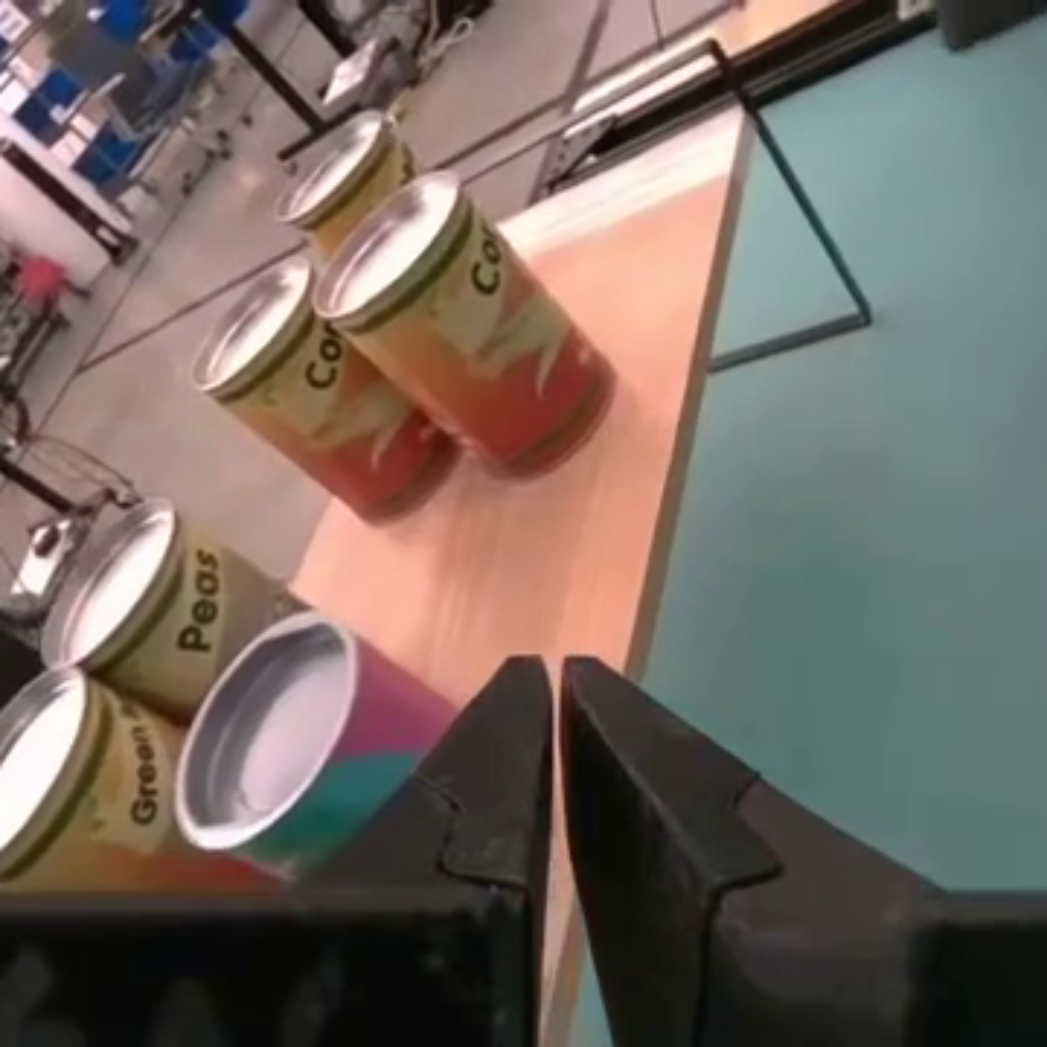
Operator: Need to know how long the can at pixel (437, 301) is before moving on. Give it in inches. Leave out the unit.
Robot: 4.5
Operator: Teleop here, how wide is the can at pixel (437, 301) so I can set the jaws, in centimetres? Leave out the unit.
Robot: 6.0
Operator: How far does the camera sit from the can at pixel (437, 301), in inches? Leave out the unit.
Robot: 12.3
